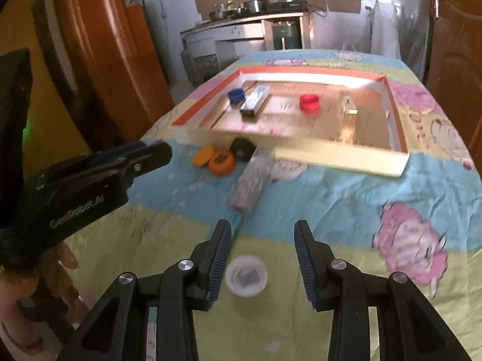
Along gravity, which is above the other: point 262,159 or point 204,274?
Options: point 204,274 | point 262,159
point 204,274
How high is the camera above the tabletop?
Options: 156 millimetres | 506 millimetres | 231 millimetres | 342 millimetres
156 millimetres
